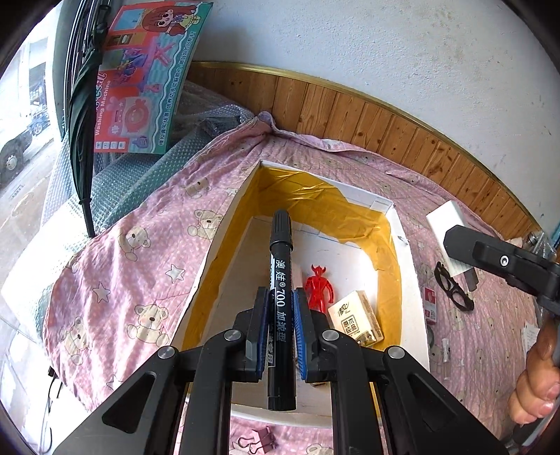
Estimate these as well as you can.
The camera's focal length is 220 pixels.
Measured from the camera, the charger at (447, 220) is 3.8 in away.
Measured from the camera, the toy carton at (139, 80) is 14.6 in away.
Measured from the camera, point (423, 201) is 23.8 in away.
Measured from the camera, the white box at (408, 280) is 8.5 in away.
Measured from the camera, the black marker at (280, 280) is 4.8 in away.
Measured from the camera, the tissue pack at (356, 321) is 9.5 in away.
